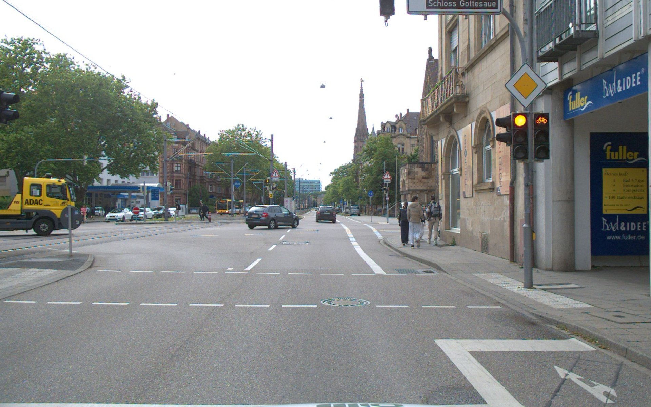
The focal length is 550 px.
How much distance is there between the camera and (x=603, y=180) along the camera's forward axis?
12.3m

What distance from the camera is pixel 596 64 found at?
11.0 metres

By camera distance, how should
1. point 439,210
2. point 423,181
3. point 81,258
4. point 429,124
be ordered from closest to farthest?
point 81,258
point 439,210
point 429,124
point 423,181

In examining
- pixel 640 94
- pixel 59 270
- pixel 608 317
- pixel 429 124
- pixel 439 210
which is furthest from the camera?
pixel 429 124

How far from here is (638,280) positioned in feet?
33.8

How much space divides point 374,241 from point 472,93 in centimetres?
896

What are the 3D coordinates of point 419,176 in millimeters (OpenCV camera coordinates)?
(11739, -3006, 72209)

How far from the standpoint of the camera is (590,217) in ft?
40.2

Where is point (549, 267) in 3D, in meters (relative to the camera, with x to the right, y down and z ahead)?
(4.91, 1.43, 12.30)

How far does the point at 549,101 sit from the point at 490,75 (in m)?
3.37

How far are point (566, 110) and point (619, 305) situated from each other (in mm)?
5335

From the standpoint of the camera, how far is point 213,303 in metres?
8.19

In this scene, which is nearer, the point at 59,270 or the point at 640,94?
the point at 640,94

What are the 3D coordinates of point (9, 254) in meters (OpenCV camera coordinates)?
(-9.24, 1.50, 15.74)

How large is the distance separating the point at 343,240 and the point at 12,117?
16.2 metres

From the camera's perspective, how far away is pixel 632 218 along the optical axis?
1237cm

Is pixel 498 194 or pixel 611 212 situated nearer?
pixel 611 212

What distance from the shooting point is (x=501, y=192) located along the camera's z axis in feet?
48.0

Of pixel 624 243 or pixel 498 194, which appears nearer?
pixel 624 243

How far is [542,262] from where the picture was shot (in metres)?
12.5

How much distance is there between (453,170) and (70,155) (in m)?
63.9

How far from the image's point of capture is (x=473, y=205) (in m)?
17.3

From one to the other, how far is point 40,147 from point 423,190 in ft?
155
